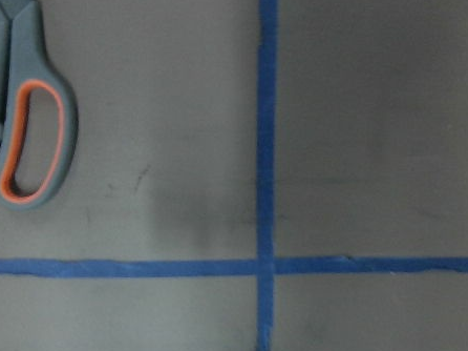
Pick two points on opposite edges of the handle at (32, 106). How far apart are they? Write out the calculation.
Physical size ~ 3.5 cm
Edges: (7, 103), (75, 111)
Apparent size = sqrt((75 - 7)**2 + (111 - 103)**2) = 68 px
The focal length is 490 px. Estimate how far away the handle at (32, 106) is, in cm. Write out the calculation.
Distance from the camera = focal length * physical size / apparent size = 490 * 3.5 / 68 = 25.2 cm
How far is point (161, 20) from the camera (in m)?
0.258
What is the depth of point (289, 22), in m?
0.263
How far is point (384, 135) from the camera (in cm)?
27.8
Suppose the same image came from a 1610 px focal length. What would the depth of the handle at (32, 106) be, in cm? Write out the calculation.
Distance from the camera = focal length * physical size / apparent size = 1610 * 3.5 / 68 = 82.9 cm
